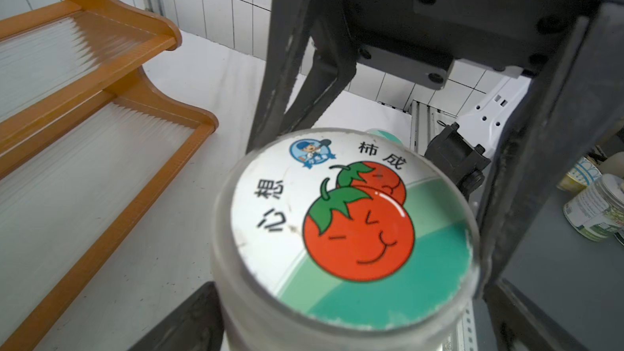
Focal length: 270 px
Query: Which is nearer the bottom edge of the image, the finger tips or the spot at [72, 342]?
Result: The spot at [72, 342] is closer to the bottom edge than the finger tips.
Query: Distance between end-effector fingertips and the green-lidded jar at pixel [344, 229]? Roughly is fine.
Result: The green-lidded jar at pixel [344, 229] sits 0.03 m from the gripper's fingertips.
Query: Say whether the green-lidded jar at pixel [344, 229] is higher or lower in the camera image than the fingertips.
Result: The green-lidded jar at pixel [344, 229] is higher in the camera image.
